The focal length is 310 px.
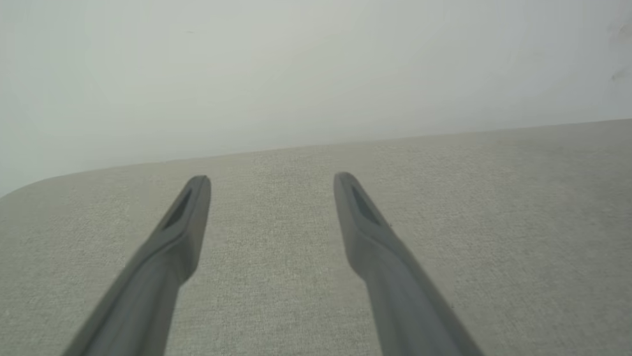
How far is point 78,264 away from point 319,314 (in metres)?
0.220

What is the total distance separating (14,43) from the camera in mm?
477

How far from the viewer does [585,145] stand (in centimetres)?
42.1

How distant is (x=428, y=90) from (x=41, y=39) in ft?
2.376

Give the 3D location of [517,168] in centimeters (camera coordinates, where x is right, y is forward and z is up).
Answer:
(22.8, 36.7, 1.1)

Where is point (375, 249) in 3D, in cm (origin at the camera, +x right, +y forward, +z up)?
(1.4, 7.7, -1.7)

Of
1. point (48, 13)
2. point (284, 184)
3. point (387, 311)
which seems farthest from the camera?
point (48, 13)

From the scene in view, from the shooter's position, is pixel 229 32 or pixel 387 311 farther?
pixel 229 32

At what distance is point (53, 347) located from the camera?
19.7 cm

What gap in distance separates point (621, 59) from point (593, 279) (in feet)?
2.172

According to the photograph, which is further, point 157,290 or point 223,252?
point 223,252

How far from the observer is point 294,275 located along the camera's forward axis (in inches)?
9.70

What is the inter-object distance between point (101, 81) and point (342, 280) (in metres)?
0.570

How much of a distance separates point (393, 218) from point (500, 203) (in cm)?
10.7

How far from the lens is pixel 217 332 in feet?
0.684

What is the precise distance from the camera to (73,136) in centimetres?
57.8

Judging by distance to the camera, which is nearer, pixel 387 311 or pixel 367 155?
pixel 387 311

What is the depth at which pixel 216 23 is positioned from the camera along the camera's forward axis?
0.508 meters

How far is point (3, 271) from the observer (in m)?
0.257

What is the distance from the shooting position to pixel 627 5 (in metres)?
0.583

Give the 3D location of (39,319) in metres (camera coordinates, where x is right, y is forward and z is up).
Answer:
(-0.208, 0.215, -0.108)

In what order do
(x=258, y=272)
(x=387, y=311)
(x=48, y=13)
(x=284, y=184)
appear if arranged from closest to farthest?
(x=387, y=311) → (x=258, y=272) → (x=284, y=184) → (x=48, y=13)

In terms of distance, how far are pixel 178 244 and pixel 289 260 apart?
18.8cm
